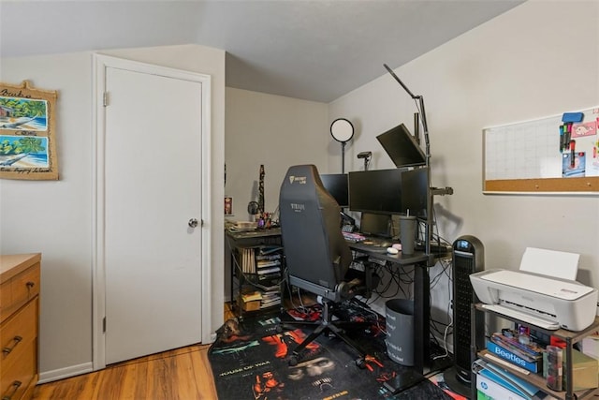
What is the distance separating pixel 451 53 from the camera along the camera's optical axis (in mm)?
2068

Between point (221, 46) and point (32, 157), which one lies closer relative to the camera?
point (32, 157)

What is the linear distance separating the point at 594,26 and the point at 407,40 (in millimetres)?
1003

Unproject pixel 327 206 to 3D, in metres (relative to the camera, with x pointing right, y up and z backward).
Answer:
(0.18, -0.04, -1.81)

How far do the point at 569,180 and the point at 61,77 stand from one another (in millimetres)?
2989

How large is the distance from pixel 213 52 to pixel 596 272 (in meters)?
2.77

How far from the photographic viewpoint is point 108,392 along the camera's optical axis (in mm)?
1658

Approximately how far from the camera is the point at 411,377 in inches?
68.8

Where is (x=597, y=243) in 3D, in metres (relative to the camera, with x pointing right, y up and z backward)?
(1.47, -0.21, -1.39)

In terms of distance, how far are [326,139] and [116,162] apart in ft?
7.85

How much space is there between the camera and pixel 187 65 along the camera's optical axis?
7.08 ft

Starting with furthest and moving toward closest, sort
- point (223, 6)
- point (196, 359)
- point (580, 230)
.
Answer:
1. point (196, 359)
2. point (223, 6)
3. point (580, 230)

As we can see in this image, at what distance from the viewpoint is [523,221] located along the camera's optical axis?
65.6 inches

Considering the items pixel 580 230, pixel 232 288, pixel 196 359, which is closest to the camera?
pixel 580 230

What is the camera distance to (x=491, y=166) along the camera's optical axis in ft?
6.02

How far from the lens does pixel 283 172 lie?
3.38 meters

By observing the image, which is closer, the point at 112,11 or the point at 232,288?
the point at 112,11

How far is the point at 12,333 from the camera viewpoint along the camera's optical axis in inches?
52.6

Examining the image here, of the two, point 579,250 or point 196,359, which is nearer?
point 579,250

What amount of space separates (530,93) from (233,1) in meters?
1.81

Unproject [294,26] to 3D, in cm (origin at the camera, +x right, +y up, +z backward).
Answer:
(-3, 118, -191)

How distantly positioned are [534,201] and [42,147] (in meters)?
2.93

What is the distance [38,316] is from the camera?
163 centimetres
